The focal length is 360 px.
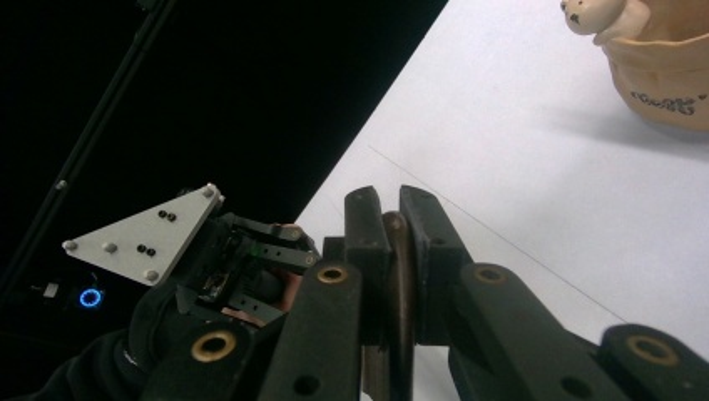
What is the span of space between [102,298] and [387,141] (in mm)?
1160

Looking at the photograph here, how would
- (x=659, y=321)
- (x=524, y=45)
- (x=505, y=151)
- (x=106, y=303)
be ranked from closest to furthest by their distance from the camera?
1. (x=659, y=321)
2. (x=505, y=151)
3. (x=524, y=45)
4. (x=106, y=303)

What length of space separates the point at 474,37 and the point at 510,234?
270 millimetres

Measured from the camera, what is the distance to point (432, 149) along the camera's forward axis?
1.284ft

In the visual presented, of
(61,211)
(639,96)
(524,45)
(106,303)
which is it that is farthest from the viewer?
(106,303)

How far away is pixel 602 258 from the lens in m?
0.21

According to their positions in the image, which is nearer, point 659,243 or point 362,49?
point 659,243

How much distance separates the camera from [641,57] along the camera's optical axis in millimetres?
176

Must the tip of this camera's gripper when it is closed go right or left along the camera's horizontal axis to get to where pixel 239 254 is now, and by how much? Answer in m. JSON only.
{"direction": "left", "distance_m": 0.083}

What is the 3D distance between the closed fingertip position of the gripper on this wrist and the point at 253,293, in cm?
15.4

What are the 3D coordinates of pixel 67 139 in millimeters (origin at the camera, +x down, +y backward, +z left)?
(-159, -948, 752)

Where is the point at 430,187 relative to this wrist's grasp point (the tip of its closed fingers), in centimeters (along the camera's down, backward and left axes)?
(-1.9, -25.2, -6.8)

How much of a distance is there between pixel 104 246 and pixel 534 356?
21.3 centimetres

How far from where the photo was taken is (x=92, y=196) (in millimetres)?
1015

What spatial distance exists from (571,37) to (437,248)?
12.73 inches

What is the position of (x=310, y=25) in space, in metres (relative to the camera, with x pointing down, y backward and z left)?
(-0.509, -1.058, 0.127)

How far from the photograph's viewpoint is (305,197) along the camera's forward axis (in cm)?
125.9

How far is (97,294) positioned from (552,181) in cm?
134.3

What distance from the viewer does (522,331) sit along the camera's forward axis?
0.06 meters

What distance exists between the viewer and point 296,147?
1183 millimetres

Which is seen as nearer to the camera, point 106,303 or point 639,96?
point 639,96

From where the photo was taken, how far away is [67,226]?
1.02 metres

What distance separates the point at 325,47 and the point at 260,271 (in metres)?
0.99

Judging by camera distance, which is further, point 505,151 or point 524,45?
point 524,45

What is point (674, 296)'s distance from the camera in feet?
0.59

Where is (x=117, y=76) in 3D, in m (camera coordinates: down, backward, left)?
(-0.322, -0.938, 0.613)

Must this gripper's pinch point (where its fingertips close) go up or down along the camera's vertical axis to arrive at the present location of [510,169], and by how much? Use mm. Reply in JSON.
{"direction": "up", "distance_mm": 31}
